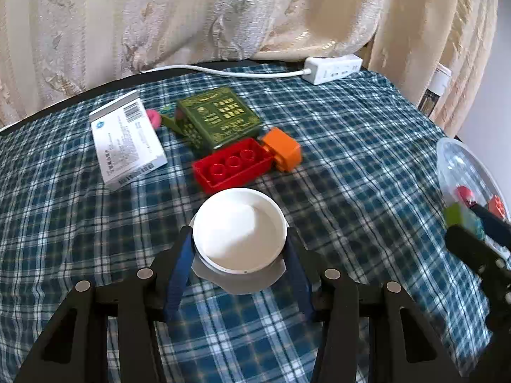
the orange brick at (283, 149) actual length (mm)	44
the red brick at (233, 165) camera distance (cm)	19.4
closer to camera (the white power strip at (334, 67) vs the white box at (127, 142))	white box
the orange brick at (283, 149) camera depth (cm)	18.9
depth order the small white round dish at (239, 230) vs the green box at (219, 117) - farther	green box
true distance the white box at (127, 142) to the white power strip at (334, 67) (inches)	14.6
